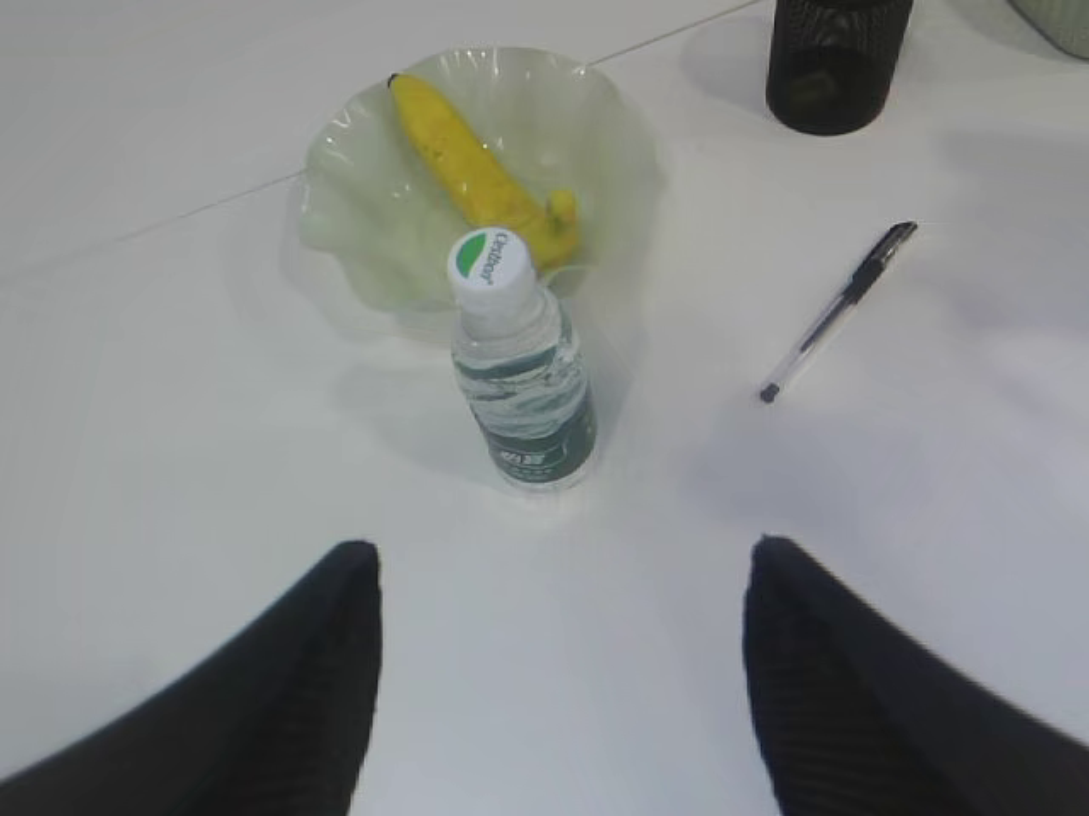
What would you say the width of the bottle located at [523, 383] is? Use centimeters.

5.7 cm

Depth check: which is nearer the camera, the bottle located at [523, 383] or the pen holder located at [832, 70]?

the bottle

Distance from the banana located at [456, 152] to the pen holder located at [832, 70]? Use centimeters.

23.7 cm

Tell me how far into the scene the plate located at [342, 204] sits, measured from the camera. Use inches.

21.0 in

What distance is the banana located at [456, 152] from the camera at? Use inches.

20.9 in

